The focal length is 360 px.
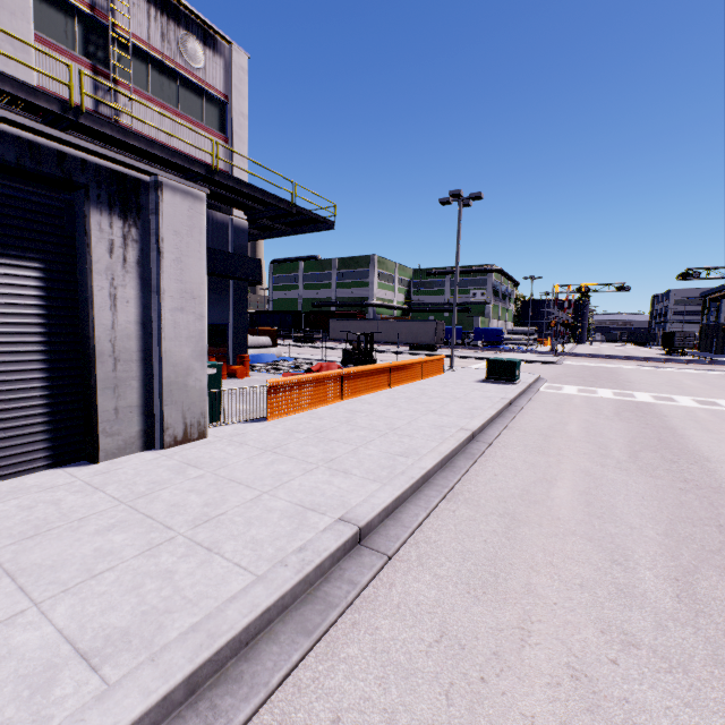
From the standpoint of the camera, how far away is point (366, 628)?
318 centimetres

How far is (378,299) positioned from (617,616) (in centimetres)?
6234

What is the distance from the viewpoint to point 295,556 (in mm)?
3676

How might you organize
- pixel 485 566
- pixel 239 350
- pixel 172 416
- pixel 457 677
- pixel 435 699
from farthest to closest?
pixel 239 350
pixel 172 416
pixel 485 566
pixel 457 677
pixel 435 699

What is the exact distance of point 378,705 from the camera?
2531 millimetres

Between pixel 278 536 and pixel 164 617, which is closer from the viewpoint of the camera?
pixel 164 617

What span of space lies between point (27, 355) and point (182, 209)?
3436 millimetres

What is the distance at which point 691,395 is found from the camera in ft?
54.4

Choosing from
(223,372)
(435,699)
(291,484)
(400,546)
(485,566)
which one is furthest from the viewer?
(223,372)

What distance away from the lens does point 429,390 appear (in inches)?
564

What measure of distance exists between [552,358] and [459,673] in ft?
122

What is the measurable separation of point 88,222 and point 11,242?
990mm

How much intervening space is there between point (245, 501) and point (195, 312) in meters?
3.95

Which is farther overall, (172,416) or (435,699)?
(172,416)

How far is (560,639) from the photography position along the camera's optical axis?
10.2 feet

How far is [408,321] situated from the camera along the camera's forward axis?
4225 centimetres

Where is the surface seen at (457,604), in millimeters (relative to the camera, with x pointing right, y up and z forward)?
(910, -2327, 3488)

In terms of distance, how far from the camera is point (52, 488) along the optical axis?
5.04 metres

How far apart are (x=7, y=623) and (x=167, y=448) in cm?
408

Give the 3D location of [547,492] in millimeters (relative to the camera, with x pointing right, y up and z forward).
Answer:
(3080, -2157, 6027)

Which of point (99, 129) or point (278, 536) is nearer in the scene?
point (278, 536)

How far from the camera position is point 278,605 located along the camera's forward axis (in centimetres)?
315

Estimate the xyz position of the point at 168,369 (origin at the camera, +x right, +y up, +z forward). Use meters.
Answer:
(-3.57, -0.14, 6.66)
